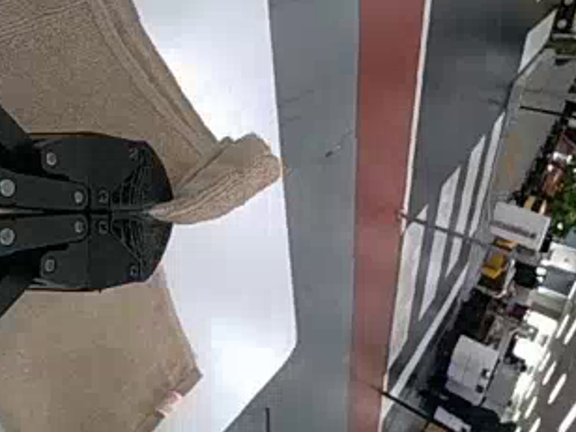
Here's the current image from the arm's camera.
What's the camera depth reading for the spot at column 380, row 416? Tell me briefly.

Somewhere near 5.63 m.

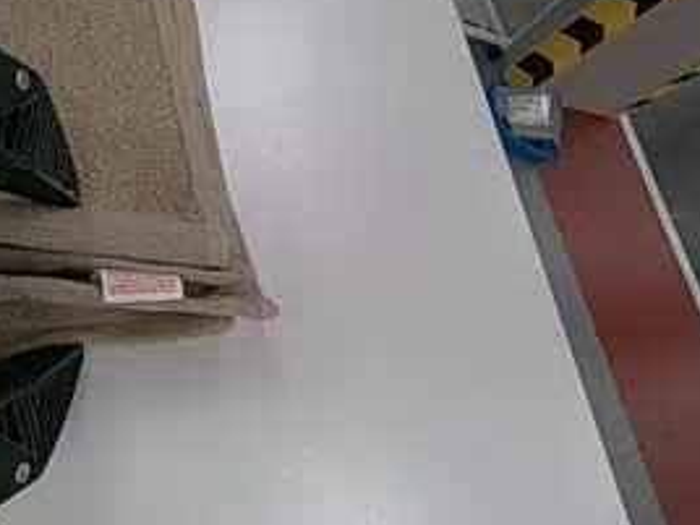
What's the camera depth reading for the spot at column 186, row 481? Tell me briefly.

Somewhere near 0.21 m.

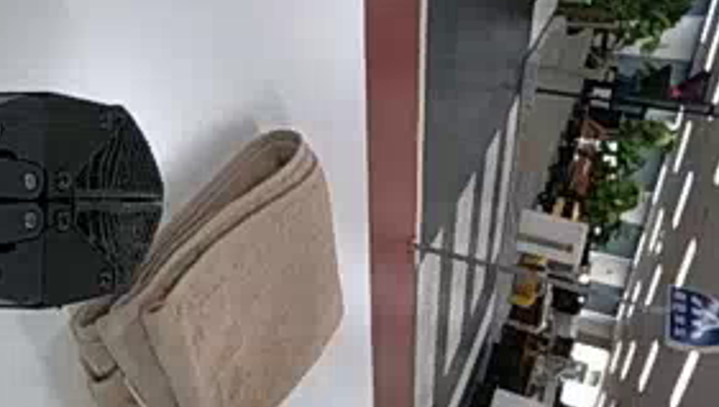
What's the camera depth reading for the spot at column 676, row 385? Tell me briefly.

Somewhere near 7.23 m.

